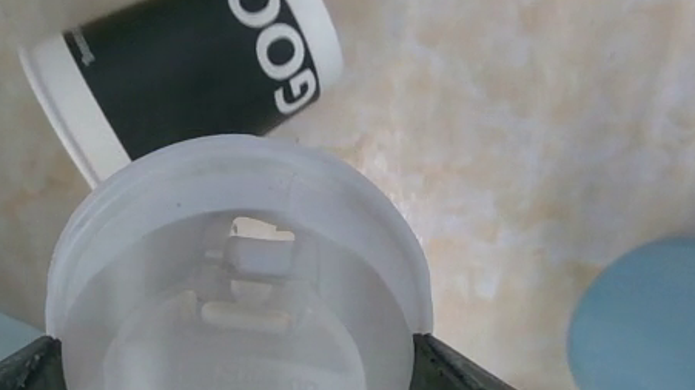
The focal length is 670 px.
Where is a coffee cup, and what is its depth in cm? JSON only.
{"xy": [196, 54], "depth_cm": 24.7}
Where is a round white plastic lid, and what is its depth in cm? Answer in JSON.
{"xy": [235, 329], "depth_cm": 14.0}
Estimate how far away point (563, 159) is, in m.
0.33
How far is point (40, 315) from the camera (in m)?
0.34
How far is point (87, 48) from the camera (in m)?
0.24
